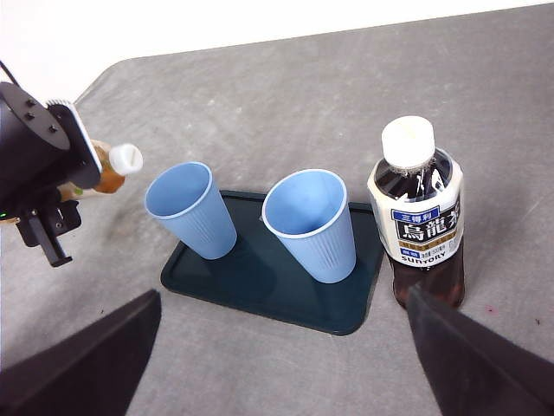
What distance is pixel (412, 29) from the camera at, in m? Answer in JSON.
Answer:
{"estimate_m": 0.676}
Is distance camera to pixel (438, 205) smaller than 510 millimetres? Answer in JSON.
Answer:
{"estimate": true}
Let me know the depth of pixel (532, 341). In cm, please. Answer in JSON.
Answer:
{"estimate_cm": 33.0}
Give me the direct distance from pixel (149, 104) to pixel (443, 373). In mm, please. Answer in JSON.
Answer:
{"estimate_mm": 814}
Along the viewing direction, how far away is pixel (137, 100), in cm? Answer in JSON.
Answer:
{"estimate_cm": 83.7}
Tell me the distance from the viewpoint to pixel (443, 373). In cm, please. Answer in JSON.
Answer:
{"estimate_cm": 9.9}
